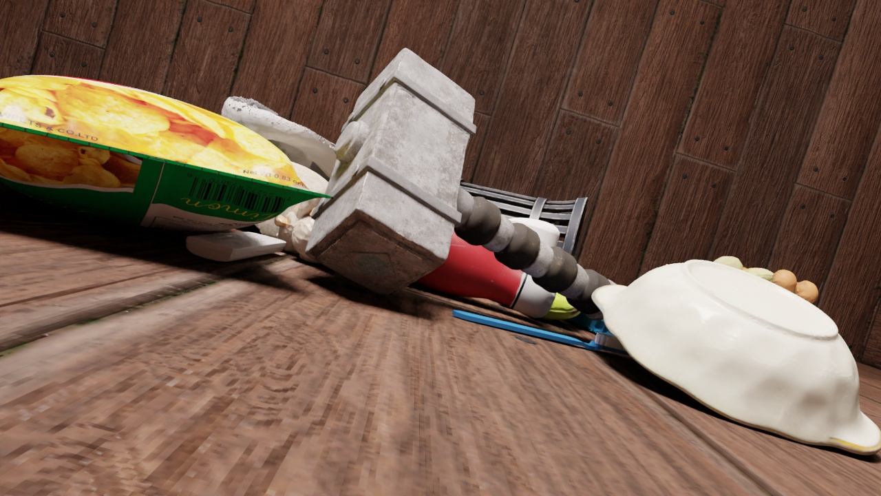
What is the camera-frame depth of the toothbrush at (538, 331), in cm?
51.1
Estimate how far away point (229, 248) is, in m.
0.455
